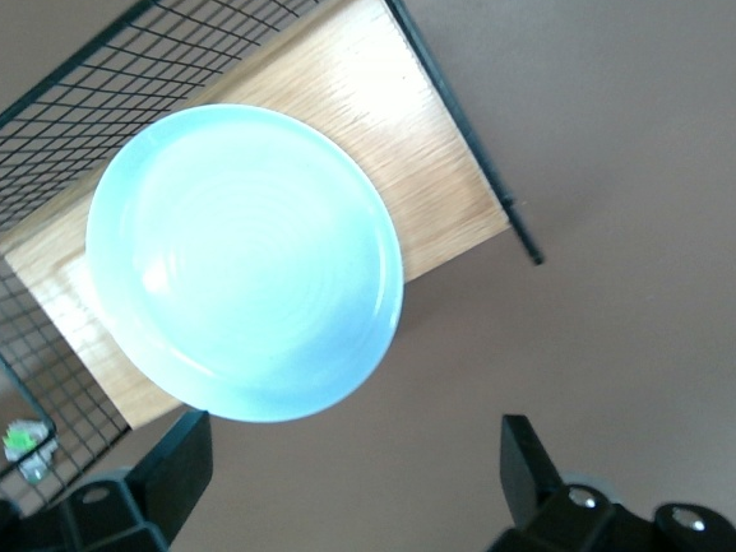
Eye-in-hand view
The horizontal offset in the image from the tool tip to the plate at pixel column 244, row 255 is 3.0 inches to the left.
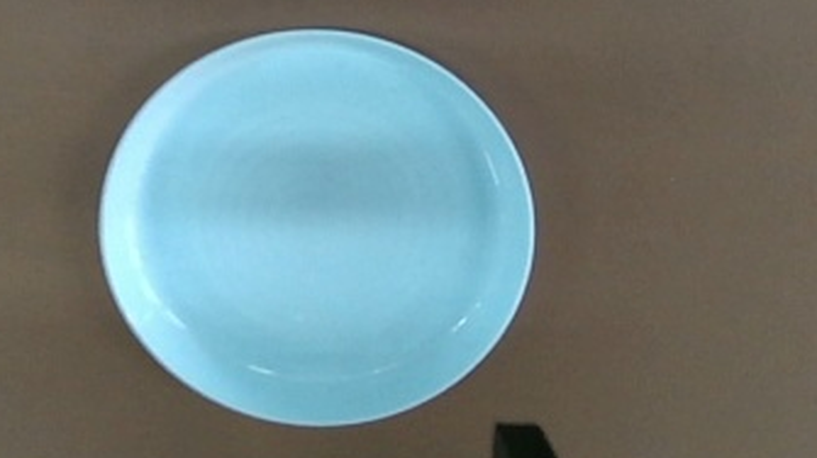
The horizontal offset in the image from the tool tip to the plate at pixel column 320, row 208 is 1.1 inches to the right.
